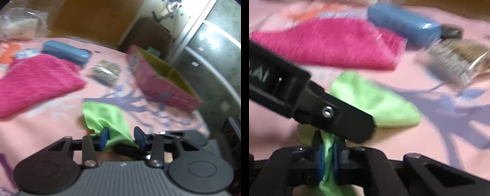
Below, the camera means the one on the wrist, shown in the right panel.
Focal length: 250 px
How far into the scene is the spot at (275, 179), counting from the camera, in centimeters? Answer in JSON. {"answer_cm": 6.8}
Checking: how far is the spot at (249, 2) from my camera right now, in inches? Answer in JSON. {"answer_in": 21.5}
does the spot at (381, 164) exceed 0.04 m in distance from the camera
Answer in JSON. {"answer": true}
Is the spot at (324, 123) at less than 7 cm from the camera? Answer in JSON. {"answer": false}
